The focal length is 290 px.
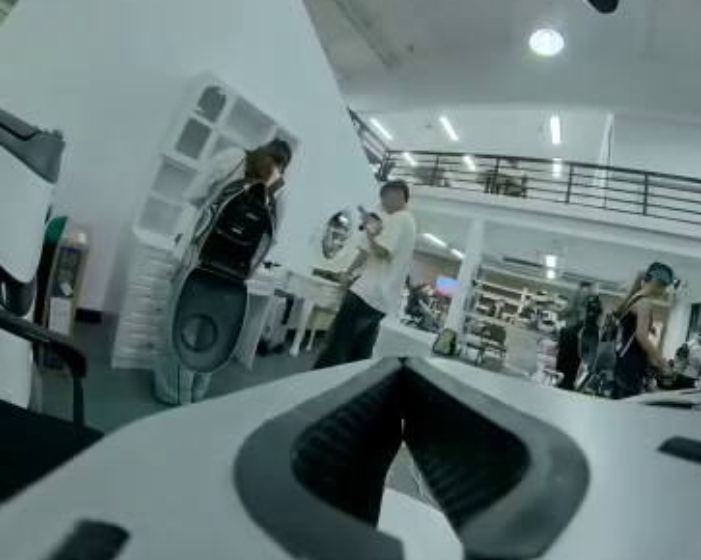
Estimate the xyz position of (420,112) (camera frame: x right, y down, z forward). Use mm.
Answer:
(1490, -3702, 5643)

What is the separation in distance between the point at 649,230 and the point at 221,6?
545.7cm

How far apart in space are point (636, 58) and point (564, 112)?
183.5cm

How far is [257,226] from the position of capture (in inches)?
53.57

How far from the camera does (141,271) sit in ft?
4.82

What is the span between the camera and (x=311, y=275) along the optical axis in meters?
3.01

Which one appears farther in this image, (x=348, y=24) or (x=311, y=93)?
(x=348, y=24)

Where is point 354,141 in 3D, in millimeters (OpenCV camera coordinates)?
(13, -1552, 3057)

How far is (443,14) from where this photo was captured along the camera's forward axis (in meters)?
3.79

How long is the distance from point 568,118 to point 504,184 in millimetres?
2394

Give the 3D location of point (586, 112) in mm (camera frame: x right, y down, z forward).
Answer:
(4381, -2976, 3755)

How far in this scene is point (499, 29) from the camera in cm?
357.8

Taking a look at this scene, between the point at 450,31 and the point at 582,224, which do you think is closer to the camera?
the point at 582,224

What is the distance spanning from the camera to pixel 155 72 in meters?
1.46

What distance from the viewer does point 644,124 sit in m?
3.04

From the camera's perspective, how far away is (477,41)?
4.03 m

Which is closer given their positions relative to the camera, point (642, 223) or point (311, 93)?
point (311, 93)

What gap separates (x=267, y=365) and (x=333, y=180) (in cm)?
190.8

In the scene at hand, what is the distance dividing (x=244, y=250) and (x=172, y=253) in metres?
0.53

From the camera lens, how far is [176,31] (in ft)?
4.66

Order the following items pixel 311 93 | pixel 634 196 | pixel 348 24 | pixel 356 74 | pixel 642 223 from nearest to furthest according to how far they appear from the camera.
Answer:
pixel 311 93 → pixel 642 223 → pixel 634 196 → pixel 348 24 → pixel 356 74

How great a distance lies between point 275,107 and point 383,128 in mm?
5006

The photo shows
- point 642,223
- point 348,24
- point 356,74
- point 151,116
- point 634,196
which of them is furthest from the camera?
point 356,74
